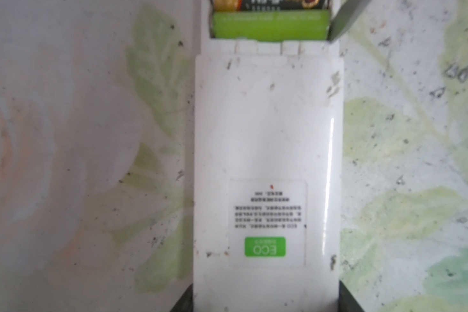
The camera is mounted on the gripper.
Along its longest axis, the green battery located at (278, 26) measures 43mm.
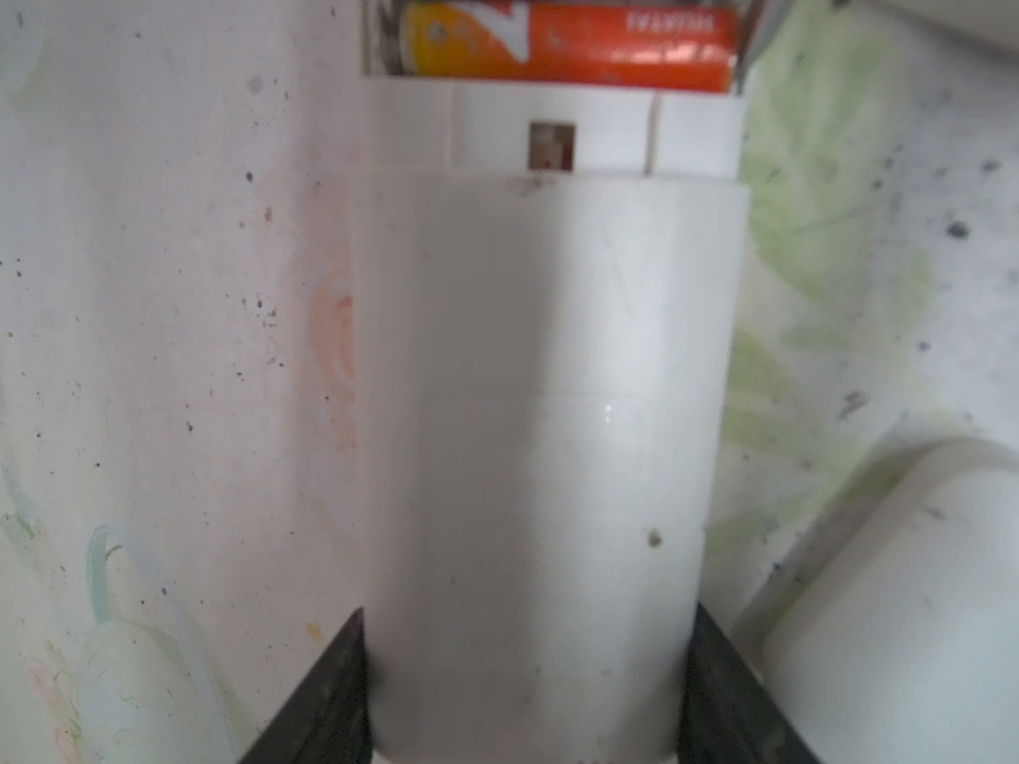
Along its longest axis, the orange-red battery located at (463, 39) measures 41mm.
